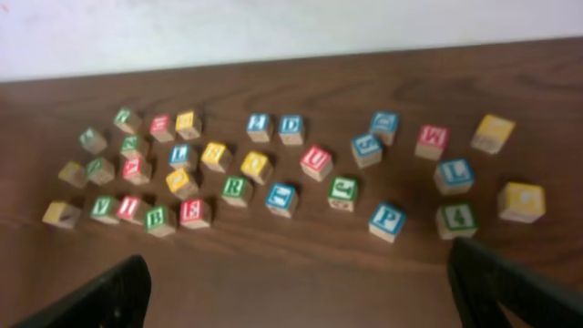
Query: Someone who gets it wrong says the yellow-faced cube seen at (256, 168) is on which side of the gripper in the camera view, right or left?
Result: right
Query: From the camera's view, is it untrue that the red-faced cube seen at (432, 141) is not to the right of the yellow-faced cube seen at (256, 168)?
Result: yes
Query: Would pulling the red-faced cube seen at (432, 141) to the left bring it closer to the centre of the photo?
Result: yes
